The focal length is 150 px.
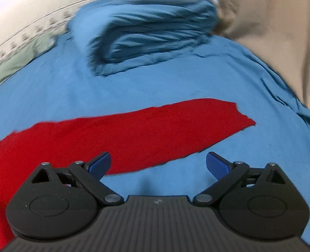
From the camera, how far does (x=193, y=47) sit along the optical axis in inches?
19.54

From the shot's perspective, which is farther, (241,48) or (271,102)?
(241,48)

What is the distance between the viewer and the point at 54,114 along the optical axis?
0.369 metres

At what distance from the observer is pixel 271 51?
0.361m

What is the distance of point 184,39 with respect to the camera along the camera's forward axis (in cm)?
47.8

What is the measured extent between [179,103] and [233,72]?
0.231 m

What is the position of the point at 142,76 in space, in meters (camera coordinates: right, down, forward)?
(-0.035, -0.138, 0.419)

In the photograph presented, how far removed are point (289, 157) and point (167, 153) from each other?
24.9cm

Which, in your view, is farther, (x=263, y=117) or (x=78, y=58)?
(x=78, y=58)

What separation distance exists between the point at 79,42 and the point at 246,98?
53.8cm

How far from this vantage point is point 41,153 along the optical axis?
280 millimetres

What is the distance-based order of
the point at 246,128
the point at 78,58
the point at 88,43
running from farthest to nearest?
the point at 78,58 → the point at 88,43 → the point at 246,128

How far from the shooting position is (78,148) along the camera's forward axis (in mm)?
281

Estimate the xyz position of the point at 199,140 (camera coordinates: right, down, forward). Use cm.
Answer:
(8.0, 2.6, 26.7)

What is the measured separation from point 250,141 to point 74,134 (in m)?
0.362

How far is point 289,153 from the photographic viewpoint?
0.221 metres

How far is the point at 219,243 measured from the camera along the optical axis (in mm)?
35
